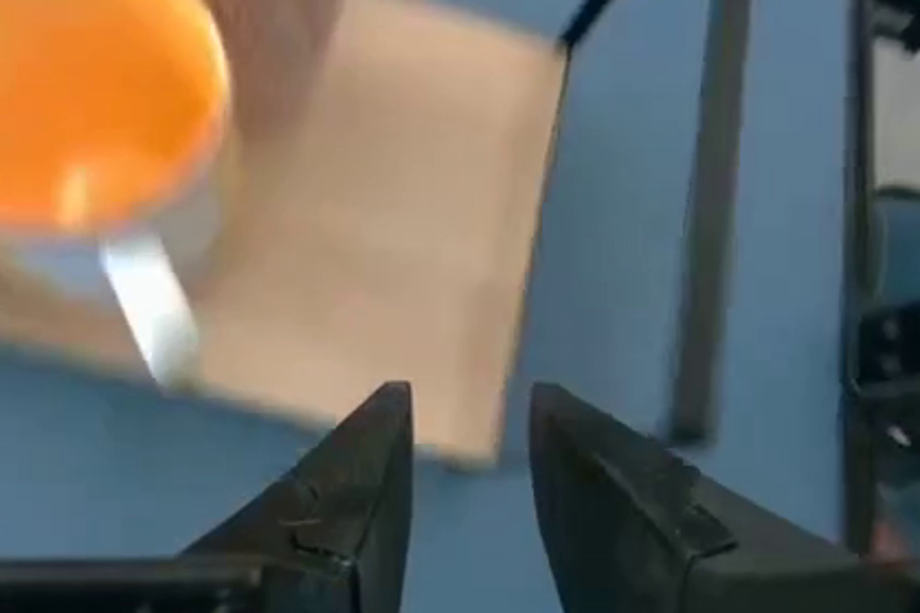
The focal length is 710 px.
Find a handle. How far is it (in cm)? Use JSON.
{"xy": [135, 260], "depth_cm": 18.0}
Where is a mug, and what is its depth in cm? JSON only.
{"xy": [47, 82], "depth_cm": 20.8}
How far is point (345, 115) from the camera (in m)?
0.30
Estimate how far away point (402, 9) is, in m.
0.32
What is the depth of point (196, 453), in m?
0.29
